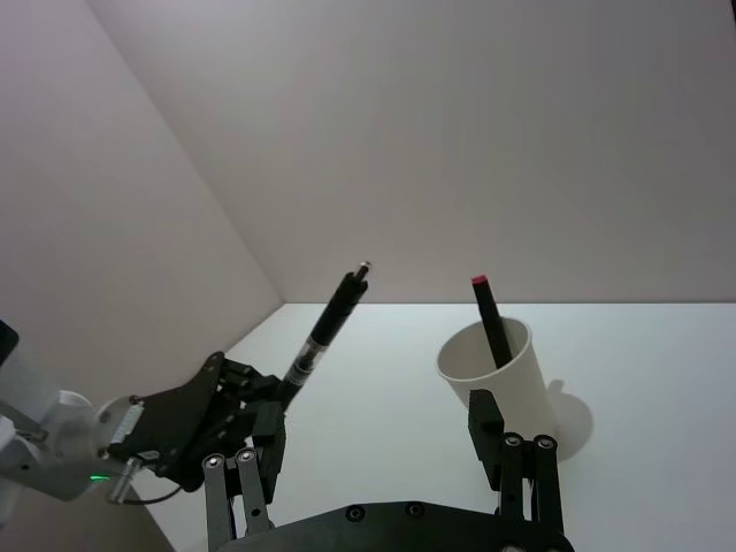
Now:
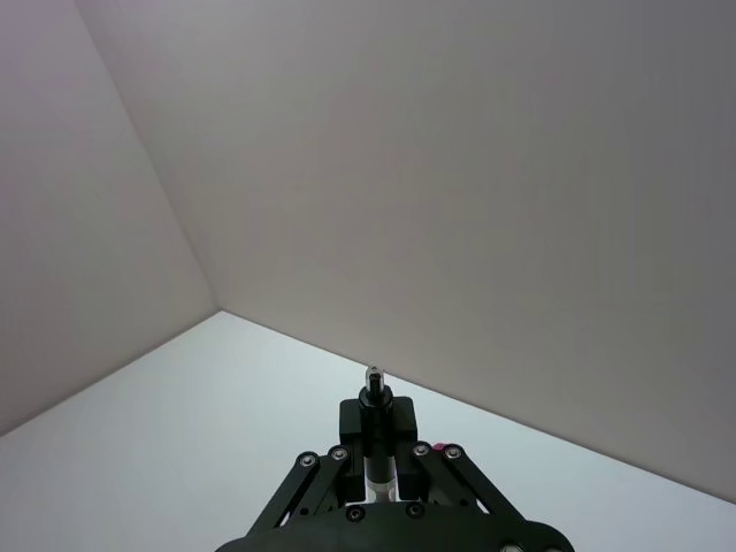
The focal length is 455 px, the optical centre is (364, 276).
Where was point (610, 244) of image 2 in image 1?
[542, 139]
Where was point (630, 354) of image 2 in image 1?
[575, 212]
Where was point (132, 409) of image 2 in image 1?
hidden
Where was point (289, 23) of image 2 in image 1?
[301, 47]
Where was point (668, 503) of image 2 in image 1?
[625, 309]
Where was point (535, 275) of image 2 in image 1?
[504, 177]
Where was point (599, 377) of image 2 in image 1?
[562, 237]
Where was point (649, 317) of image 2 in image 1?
[578, 181]
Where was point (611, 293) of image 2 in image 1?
[552, 172]
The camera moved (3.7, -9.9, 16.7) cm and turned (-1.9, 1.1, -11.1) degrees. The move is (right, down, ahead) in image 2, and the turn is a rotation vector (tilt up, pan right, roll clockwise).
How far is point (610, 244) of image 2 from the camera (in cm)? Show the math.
Same point in image 1: (542, 139)
Lens distortion: small
Without the rotation = (542, 139) rotated by (1.9, -1.1, 11.1) degrees = (558, 160)
Disparity in y = 160 − 244 = -84 px
Pixels from centre = 160 − 276 = -116 px
Depth = (focal length × move down − pixels from centre × move ahead) / disparity = (455 × (-9.9) − (-116) × 16.7) / (-84) = (-4504.5 − (-1937.2)) / (-84) = -2567.3 / (-84) = 30.6 cm
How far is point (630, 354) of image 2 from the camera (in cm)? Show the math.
Same point in image 1: (575, 212)
Lens distortion: small
Without the rotation = (575, 212) rotated by (1.9, -1.1, 11.1) degrees = (575, 238)
Disparity in y = 238 − 354 = -116 px
Pixels from centre = 238 − 276 = -38 px
Depth = (focal length × move down − pixels from centre × move ahead) / disparity = (455 × (-9.9) − (-38) × 16.7) / (-116) = (-4504.5 − (-634.6)) / (-116) = -3869.9 / (-116) = 33.4 cm
